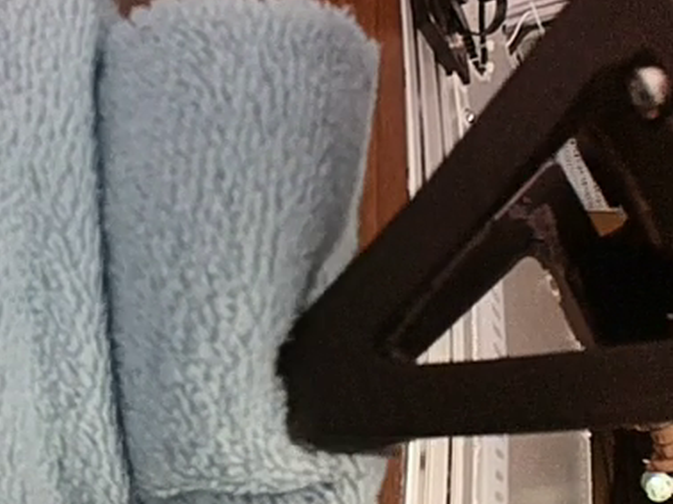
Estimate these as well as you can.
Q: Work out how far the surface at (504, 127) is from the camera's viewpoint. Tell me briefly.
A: About 0.076 m from the camera.
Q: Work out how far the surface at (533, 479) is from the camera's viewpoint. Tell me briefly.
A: About 0.357 m from the camera.
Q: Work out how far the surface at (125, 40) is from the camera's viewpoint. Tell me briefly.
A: About 0.079 m from the camera.
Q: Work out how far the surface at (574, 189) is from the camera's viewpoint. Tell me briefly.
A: About 0.144 m from the camera.
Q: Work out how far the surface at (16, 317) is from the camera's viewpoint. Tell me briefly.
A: About 0.069 m from the camera.
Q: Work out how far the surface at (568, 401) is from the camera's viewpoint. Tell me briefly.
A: About 0.068 m from the camera.
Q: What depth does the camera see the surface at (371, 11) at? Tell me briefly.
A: Maybe 0.260 m.
